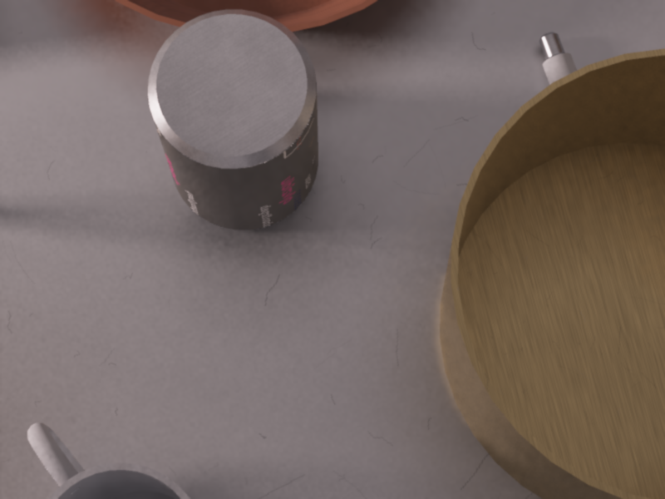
(1) How far into the scene is the can at pixel <237, 117>, counting from the camera?
Solution: 680 millimeters
(2) Give me the depth of the mug at pixel <97, 477>.
Solution: 673 millimeters
(3) In this image, is pixel <134, 238> over 600 millimeters away from the camera? Answer yes or no.
Solution: yes
